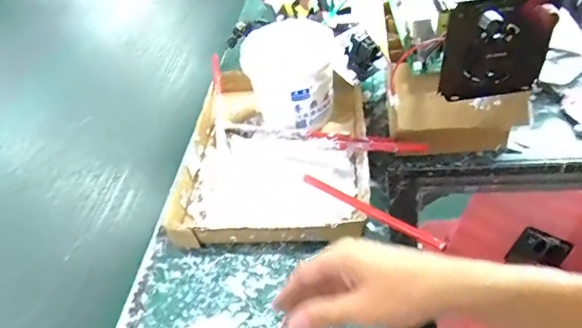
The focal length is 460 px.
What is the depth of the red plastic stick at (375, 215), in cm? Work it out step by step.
Opposite edges: (304, 175), (445, 249)
Real span: about 17.2 cm
Apparent span = sqrt((445 - 304)^2 + (249 - 175)^2) = 159 px
Depth = focal length * real span / apparent span = 460 * 17.2 / 159 = 49.8 cm
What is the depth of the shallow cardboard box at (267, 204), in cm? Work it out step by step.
Opposite edges: (167, 197), (369, 196)
Real span: about 27.5 cm
Apparent span = sqrt((369 - 167)^2 + (197 - 196)^2) = 202 px
Depth = focal length * real span / apparent span = 460 * 27.5 / 202 = 62.6 cm
